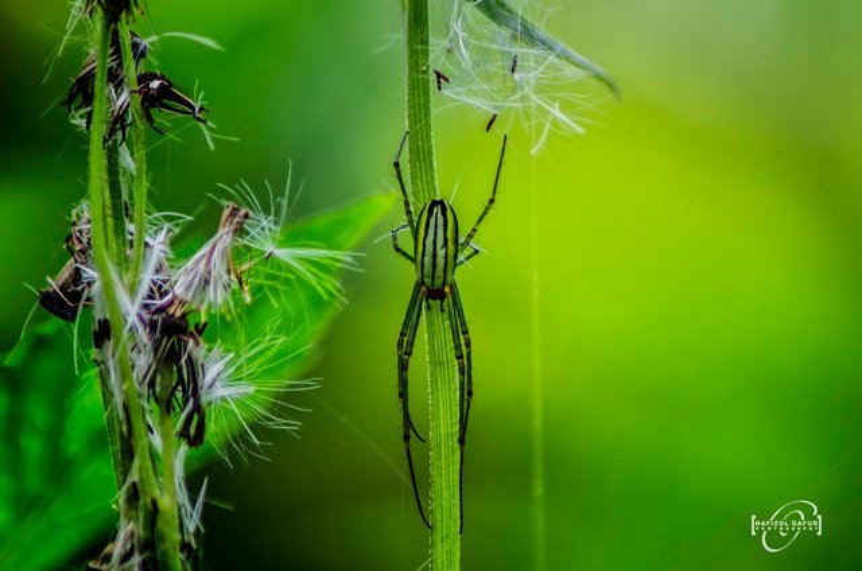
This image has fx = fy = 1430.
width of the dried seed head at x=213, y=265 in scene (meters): 0.006
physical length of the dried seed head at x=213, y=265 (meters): 0.011
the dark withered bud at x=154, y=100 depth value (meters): 0.144
